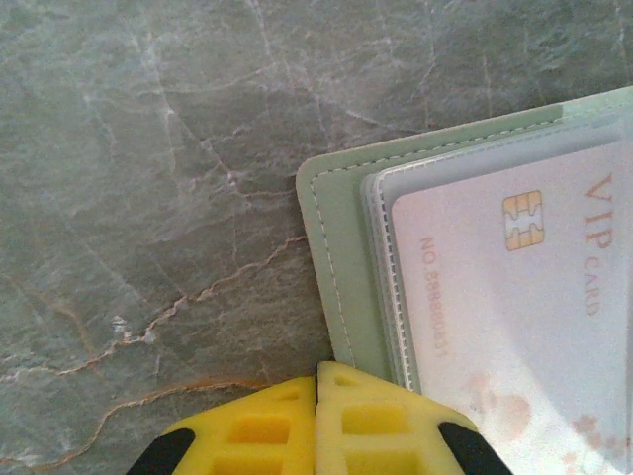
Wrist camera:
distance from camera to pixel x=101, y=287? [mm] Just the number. 81
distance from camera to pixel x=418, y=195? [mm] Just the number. 74
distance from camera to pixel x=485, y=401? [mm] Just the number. 87
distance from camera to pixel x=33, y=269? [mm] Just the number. 78
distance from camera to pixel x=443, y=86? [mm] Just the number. 82
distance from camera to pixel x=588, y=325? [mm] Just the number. 87
